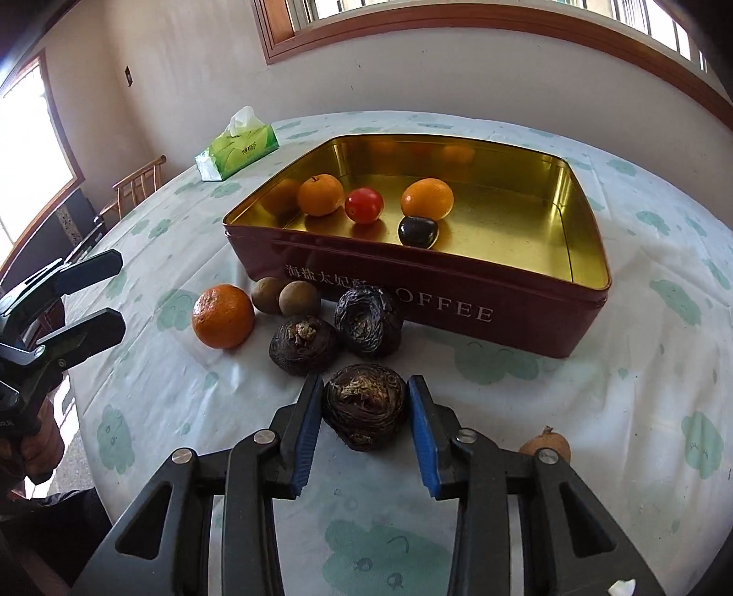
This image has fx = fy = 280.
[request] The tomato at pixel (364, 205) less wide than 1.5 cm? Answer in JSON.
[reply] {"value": false}
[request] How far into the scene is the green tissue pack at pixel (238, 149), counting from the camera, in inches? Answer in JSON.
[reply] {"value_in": 15.2}
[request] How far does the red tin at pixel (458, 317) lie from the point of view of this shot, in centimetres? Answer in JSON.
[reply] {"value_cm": 13.7}
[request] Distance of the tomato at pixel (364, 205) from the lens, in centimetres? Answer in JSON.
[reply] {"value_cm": 20.8}
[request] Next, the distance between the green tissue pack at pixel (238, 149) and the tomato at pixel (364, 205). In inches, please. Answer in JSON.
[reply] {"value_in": 13.3}
